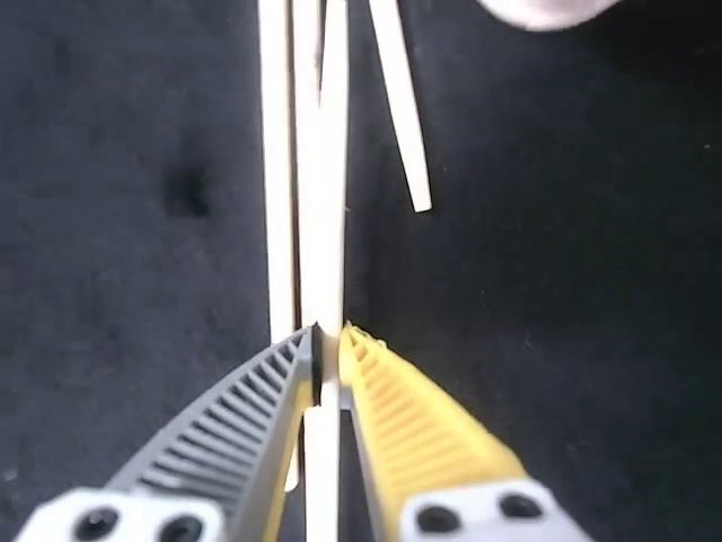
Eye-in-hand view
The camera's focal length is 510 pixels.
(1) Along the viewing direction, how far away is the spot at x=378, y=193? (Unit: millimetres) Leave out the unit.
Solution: 129
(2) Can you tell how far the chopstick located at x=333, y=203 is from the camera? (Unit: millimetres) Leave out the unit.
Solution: 125
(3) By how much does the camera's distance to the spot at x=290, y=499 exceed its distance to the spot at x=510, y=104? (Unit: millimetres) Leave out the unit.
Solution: 26
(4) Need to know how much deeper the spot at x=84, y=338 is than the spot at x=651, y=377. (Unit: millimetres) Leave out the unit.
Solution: 26
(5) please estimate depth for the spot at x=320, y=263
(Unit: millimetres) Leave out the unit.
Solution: 130
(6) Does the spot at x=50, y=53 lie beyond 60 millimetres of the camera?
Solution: yes
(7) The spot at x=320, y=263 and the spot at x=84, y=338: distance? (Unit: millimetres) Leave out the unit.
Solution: 78
